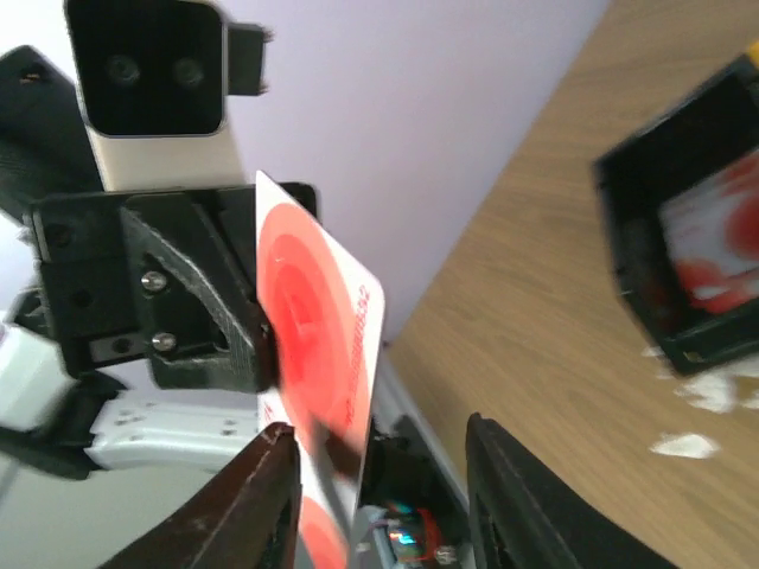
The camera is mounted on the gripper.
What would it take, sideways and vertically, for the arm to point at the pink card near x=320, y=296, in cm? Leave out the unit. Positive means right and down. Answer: (-1.1, -3.3)
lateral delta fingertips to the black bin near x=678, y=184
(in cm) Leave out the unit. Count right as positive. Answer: 24.4
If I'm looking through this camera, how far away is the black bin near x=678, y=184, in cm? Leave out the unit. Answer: 37.8
